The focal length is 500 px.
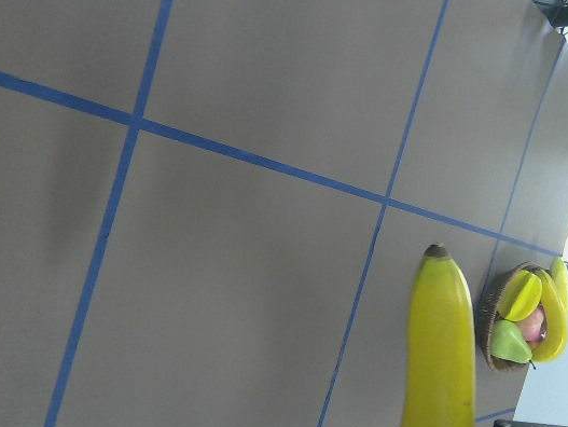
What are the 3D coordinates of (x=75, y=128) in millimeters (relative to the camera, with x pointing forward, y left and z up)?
(390, 165, 67)

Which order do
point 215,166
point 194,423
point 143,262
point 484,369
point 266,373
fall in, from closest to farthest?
point 143,262
point 215,166
point 194,423
point 266,373
point 484,369

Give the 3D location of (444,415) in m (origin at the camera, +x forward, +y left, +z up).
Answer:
(0.283, -0.088, -0.112)

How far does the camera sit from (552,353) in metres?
1.032

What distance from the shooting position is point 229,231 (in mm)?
521

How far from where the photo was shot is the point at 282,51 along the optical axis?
0.515m

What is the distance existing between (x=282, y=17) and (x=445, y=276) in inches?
13.26

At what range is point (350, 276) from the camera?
68.6 cm

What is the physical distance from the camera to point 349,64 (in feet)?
1.929

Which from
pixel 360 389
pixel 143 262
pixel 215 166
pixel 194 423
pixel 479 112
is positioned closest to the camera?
pixel 143 262

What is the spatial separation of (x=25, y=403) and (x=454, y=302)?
0.356 metres

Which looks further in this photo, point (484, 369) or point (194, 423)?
point (484, 369)

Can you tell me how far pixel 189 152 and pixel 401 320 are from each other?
0.492 meters

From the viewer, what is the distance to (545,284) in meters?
1.025

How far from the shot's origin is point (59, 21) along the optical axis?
0.363 m

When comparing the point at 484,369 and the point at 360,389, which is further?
the point at 484,369

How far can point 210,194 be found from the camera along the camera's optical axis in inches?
19.46

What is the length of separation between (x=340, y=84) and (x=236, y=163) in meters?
0.170

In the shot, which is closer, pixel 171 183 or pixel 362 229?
pixel 171 183

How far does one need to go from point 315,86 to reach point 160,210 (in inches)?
8.94

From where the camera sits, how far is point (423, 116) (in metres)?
0.715

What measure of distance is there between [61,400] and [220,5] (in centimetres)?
38.1

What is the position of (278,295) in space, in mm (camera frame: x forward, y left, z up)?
(596, 7, -98)
